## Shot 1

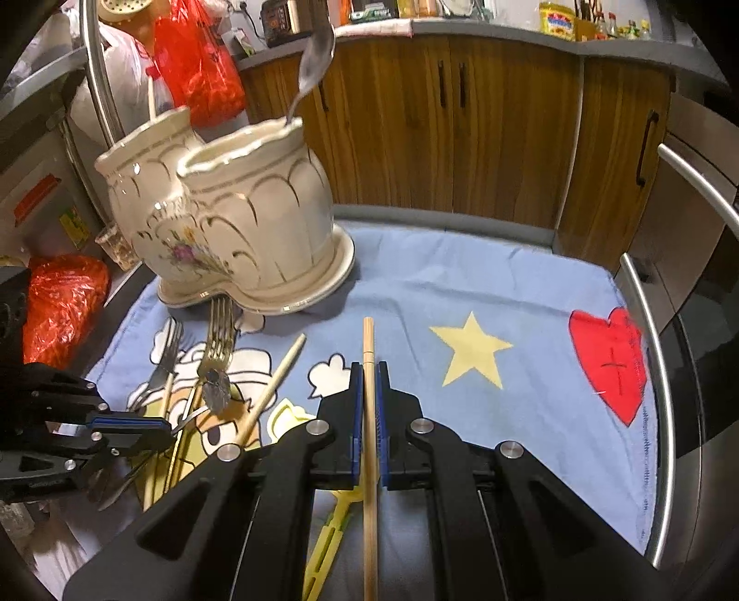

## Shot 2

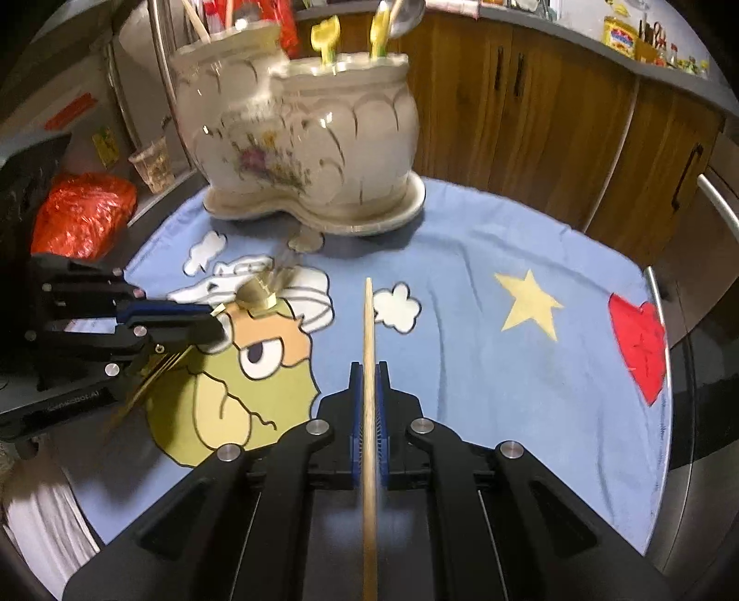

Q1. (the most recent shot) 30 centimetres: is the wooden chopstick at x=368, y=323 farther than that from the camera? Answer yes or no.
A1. no

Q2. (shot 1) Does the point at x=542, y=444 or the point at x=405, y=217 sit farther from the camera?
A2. the point at x=405, y=217

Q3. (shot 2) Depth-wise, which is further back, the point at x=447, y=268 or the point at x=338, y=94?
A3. the point at x=447, y=268

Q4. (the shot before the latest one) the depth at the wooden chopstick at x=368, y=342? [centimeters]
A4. 13.4 centimetres

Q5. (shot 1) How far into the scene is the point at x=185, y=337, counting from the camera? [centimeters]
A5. 19.6 centimetres

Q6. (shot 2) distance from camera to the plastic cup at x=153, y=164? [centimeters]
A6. 33.4 centimetres

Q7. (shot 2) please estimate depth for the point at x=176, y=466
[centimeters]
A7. 10.4 centimetres

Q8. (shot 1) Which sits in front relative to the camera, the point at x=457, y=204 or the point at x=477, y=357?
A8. the point at x=477, y=357

